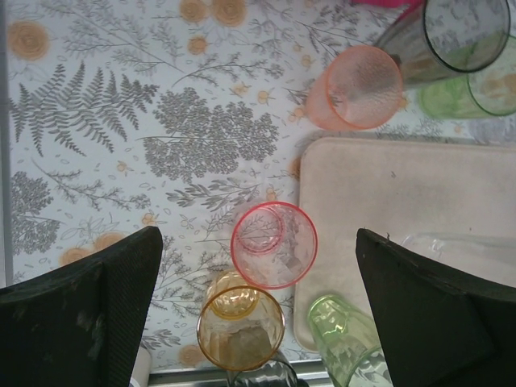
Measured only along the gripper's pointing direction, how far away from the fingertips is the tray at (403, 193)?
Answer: 0.185 m
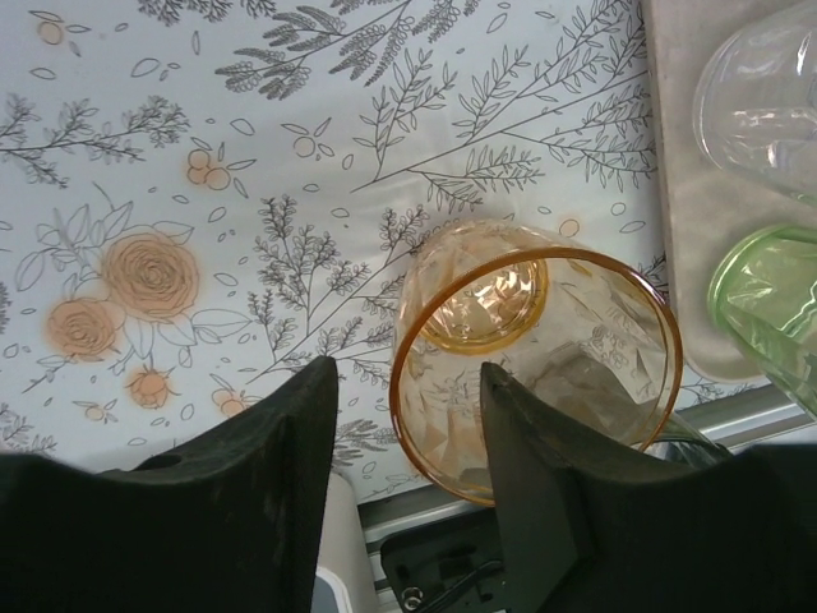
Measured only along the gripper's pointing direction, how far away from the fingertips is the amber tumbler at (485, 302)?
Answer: 0.060 m
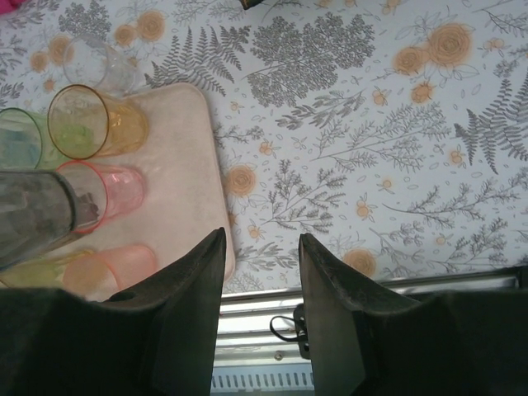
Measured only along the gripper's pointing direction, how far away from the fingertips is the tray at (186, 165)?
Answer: 0.228 m
